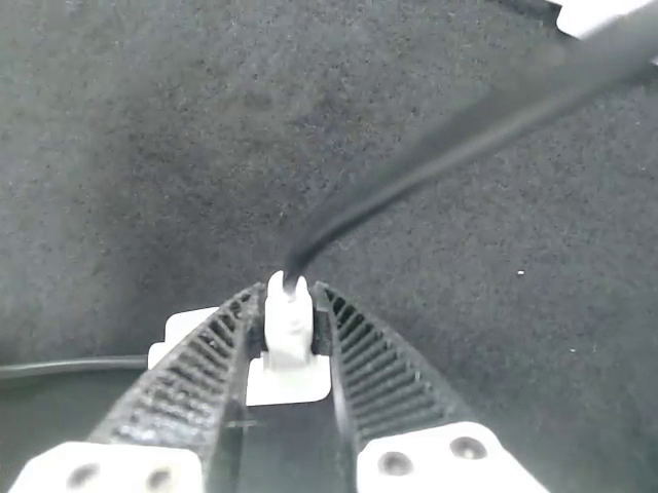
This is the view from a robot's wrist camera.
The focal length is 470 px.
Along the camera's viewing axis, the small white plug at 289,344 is 4.8 inches out.
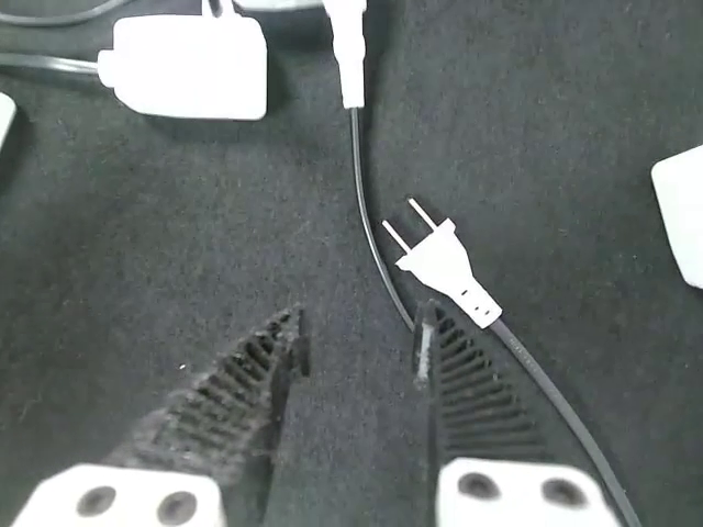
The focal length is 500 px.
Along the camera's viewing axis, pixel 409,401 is 7.5 inches out.
